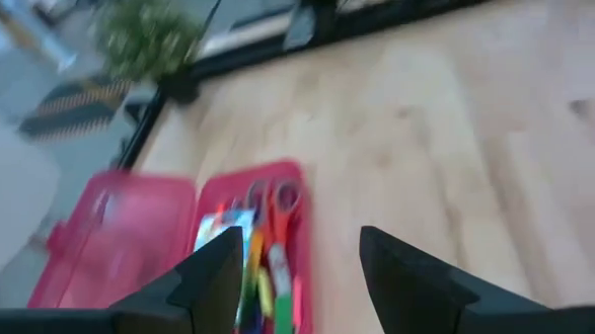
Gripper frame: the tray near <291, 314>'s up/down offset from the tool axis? down 0.165 m
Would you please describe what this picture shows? A blurry view past two dark gripper fingers shows an open pink case holding scissors and colourful stationery on a light wooden surface, with a green plant in the background.
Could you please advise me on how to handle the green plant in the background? Please support it from its base and avoid pulling on the leaves.
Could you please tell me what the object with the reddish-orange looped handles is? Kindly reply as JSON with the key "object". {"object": "scissors"}
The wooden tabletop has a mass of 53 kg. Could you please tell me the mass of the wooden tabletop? 53 kg
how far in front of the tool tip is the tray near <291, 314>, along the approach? 0.152 m
